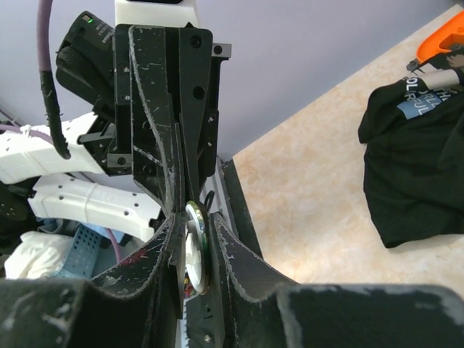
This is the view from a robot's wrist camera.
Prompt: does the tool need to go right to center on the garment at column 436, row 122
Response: yes

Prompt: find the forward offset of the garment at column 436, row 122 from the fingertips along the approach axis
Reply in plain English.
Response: Ignoring sideways offset, the garment at column 436, row 122 is ahead of the fingertips along the gripper's axis by 224 millimeters.

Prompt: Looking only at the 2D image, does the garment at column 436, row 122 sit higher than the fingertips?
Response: Yes.

